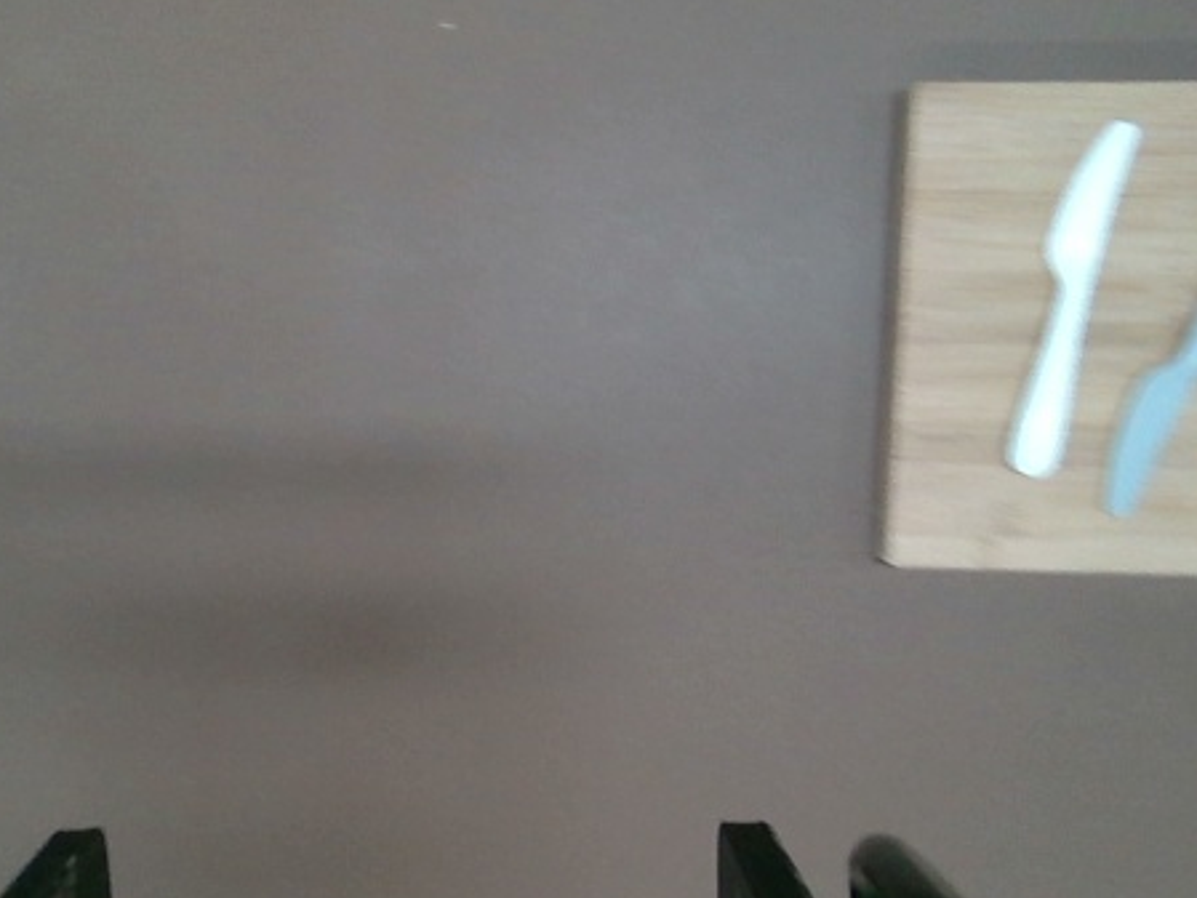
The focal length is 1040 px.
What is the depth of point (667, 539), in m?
0.541
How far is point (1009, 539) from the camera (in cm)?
51.8
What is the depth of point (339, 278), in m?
0.536
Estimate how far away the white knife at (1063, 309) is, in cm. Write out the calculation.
True span ≈ 17.3 cm
Opposite edges: (1024, 472), (1110, 122)
Apparent span = √((1110 − 1024)² + (472 − 122)²) = 360 px
Depth = focal length × true span / apparent span = 1040 × 17.3 / 360 = 50.0 cm
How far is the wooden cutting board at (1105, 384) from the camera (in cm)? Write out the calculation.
True span ≈ 23.9 cm
Opposite edges: (1105, 83), (1105, 571)
Apparent span = 571 − 83 = 488 px
Depth = focal length × true span / apparent span = 1040 × 23.9 / 488 = 50.9 cm
